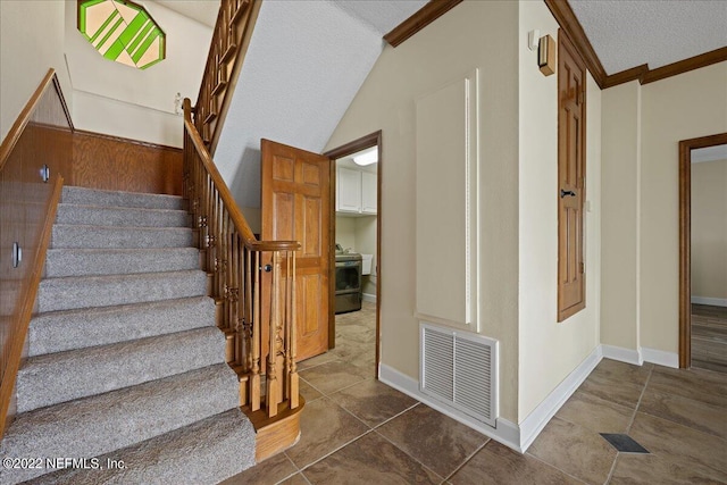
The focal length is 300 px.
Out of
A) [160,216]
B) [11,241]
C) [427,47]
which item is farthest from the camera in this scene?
[160,216]

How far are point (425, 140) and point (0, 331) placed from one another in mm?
2261

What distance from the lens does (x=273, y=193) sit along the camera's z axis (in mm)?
2621

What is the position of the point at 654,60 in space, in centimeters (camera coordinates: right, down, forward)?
(250, -156, 259)

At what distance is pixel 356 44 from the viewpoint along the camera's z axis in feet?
7.77

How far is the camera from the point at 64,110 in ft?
9.02

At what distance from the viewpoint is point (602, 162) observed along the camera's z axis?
2912 mm

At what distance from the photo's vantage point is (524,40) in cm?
167

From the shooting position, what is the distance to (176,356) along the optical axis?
5.43ft

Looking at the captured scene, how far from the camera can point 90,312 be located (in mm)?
1653

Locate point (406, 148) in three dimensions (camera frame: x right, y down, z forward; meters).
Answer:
(0.31, -0.70, 2.23)

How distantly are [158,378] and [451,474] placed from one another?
5.13 feet

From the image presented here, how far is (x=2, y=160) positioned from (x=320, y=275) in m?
2.18

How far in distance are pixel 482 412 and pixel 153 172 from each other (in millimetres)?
4326

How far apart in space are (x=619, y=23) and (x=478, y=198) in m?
1.73

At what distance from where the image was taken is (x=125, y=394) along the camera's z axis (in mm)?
1445

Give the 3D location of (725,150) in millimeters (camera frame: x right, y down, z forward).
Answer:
(5485, -1395, 4586)

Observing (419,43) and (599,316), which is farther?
(599,316)

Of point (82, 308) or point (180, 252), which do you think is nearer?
point (82, 308)

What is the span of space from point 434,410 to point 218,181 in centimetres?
209

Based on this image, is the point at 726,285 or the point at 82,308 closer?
the point at 82,308

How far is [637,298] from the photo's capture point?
2787 millimetres

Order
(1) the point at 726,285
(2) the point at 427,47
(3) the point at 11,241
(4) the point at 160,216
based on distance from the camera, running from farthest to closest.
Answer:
(1) the point at 726,285, (4) the point at 160,216, (2) the point at 427,47, (3) the point at 11,241
